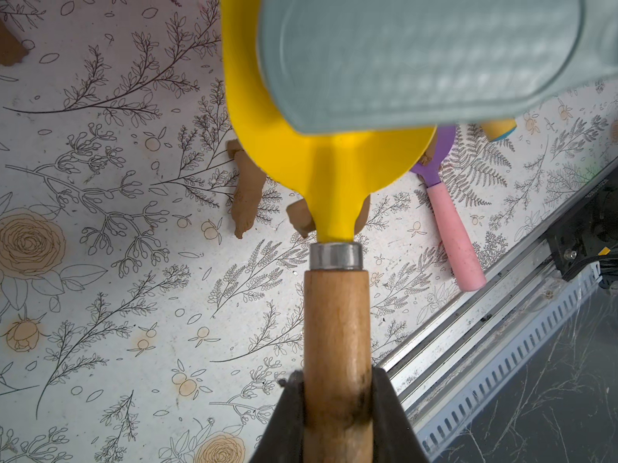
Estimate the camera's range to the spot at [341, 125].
About 6.9 centimetres
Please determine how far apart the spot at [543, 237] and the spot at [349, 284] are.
About 35.4 centimetres
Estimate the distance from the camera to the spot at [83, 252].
About 19.3 centimetres
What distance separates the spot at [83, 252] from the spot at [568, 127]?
About 50.0 centimetres
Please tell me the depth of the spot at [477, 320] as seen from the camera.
About 27.8 centimetres
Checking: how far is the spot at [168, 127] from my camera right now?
About 19.8 centimetres
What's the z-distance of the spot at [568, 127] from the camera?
About 29.0 centimetres
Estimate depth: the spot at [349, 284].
About 7.8 centimetres
